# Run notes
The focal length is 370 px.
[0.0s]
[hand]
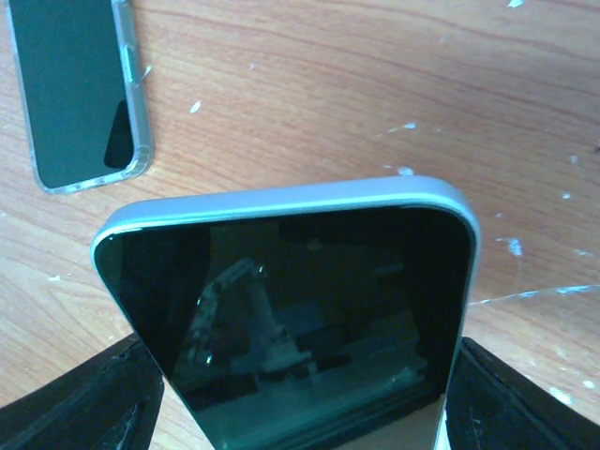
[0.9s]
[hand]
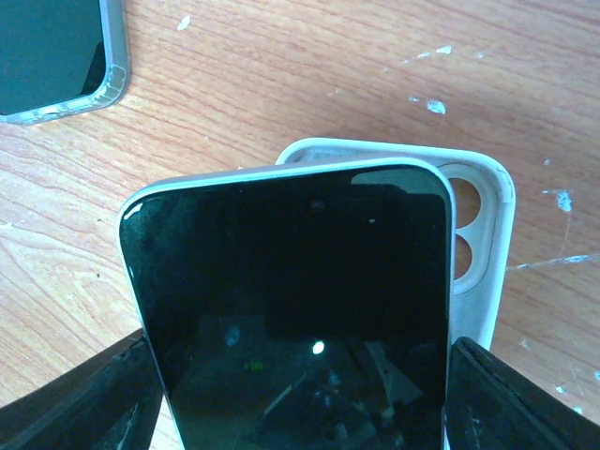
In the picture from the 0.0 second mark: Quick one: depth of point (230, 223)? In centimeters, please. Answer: 6.6cm.
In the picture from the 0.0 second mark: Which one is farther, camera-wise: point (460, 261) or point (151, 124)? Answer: I'd go with point (151, 124).
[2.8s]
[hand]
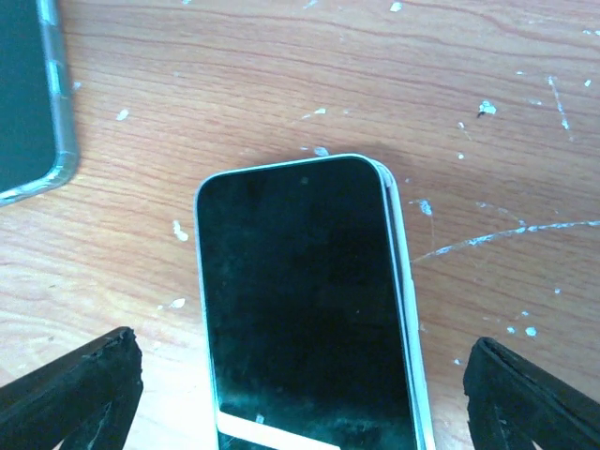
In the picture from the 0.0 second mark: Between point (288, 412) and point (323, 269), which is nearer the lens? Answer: That's point (323, 269).
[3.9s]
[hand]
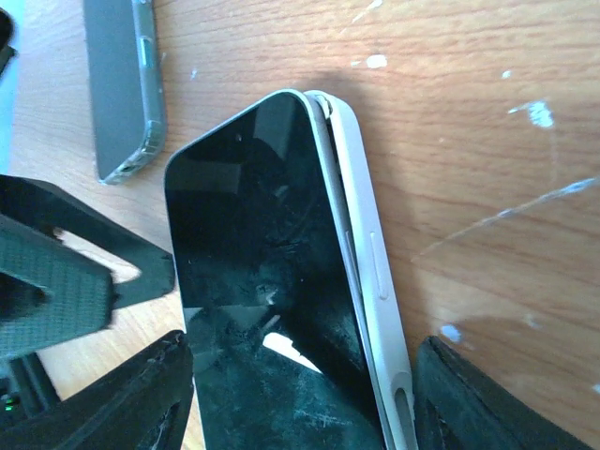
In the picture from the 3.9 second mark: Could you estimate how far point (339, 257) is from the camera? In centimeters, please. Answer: I'd estimate 9.4cm.
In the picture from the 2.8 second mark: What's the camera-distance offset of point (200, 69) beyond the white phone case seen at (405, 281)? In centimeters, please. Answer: 4.3cm farther.
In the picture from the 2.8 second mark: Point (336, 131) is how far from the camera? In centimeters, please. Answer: About 15.7cm.
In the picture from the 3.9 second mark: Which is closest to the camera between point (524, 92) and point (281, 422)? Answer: Point (524, 92) is nearer the lens.
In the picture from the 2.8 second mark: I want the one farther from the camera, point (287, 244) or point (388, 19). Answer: I think point (388, 19).
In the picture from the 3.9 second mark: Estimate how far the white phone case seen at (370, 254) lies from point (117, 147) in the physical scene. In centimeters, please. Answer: Roughly 17.6cm in a straight line.
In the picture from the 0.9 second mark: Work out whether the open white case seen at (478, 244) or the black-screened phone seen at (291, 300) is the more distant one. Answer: The open white case is farther.
